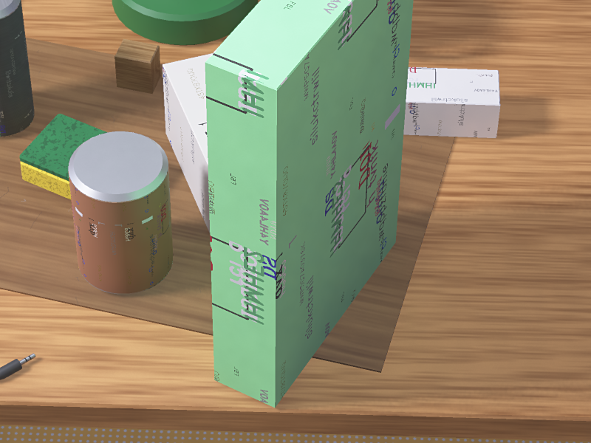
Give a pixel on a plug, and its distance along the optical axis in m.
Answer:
[14, 366], 1.420 m

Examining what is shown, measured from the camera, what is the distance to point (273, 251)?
1282 mm

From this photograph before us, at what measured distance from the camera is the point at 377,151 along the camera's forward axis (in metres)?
1.392

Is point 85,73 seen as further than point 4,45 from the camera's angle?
Yes

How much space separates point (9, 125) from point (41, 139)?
0.043 m

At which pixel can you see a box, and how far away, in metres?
(300,177), 1.269 metres

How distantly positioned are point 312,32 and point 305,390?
0.319 m

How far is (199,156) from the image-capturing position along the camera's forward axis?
148.8cm

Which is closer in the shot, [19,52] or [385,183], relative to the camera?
[385,183]

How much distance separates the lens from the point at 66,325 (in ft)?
4.783

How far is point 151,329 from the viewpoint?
1456 millimetres

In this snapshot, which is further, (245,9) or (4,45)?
(245,9)

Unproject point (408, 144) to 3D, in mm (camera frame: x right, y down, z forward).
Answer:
(94, -64, 1596)

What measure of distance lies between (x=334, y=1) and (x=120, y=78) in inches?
17.08

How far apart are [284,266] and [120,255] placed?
0.183 metres

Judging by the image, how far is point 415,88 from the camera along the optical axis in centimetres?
158.5

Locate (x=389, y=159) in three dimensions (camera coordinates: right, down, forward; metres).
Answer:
(0.070, -0.046, 1.425)

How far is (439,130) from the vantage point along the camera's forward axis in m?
1.597

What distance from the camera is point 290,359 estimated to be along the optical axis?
1.393 metres
